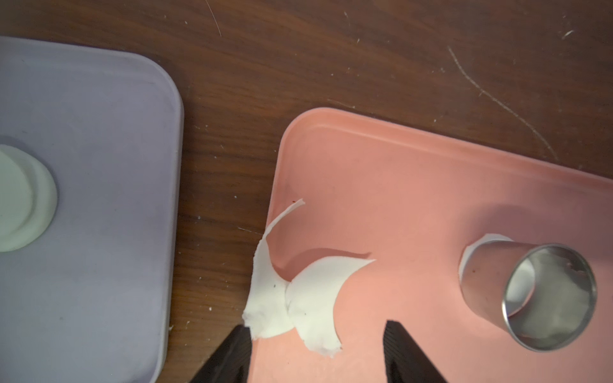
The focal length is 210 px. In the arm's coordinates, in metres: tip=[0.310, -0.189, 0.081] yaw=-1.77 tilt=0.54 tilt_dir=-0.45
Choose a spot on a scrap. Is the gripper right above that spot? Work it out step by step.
Scrap: pixel (298, 297)
Going straight down, the gripper lands at: (294, 284)
Error right in the picture ≈ 0.002 m
Error up in the picture ≈ -0.009 m
Picture right, in the arm's axes = (cos(yaw), sin(yaw)) = (cos(-1.77), sin(-1.77)) = (-0.198, -0.980)
Picture up, in the arm's axes = (-sin(yaw), cos(yaw)) = (0.980, -0.198)
Move = error right · picture right + error up · picture up = 0.002 · (-0.198, -0.980) + (-0.009) · (0.980, -0.198) = (-0.009, 0.000) m
Target = tip + move = (0.310, -0.189) + (-0.009, 0.000) = (0.301, -0.189) m
Distance to move = √((-0.009)² + 0.000²) = 0.009 m
Lined up (within 0.02 m)? 0.009 < 0.02, so yes
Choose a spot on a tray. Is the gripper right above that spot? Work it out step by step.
Tray: pixel (397, 199)
Going straight down, the gripper lands at: (294, 284)
Error right in the picture ≈ 0.086 m
Error up in the picture ≈ 0.058 m
Picture right, in the arm's axes = (cos(yaw), sin(yaw)) = (cos(-1.77), sin(-1.77)) = (-0.198, -0.980)
Picture up, in the arm's axes = (-sin(yaw), cos(yaw)) = (0.980, -0.198)
Move = error right · picture right + error up · picture up = 0.086 · (-0.198, -0.980) + 0.058 · (0.980, -0.198) = (0.040, -0.096) m
Target = tip + move = (0.310, -0.189) + (0.040, -0.096) = (0.350, -0.285) m
Distance to move = √(0.040² + (-0.096)²) = 0.104 m
Lined up (within 0.02 m)? 0.104 ≥ 0.02, so no
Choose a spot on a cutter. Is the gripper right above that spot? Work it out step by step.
Cutter: pixel (484, 278)
Going straight down, the gripper lands at: (294, 284)
Error right in the picture ≈ 0.144 m
Error up in the picture ≈ 0.000 m
Picture right, in the arm's axes = (cos(yaw), sin(yaw)) = (cos(-1.77), sin(-1.77)) = (-0.198, -0.980)
Picture up, in the arm's axes = (-sin(yaw), cos(yaw)) = (0.980, -0.198)
Move = error right · picture right + error up · picture up = 0.144 · (-0.198, -0.980) + 0.000 · (0.980, -0.198) = (-0.029, -0.141) m
Target = tip + move = (0.310, -0.189) + (-0.029, -0.141) = (0.281, -0.330) m
Distance to move = √((-0.029)² + (-0.141)²) = 0.144 m
Lined up (within 0.02 m)? 0.144 ≥ 0.02, so no
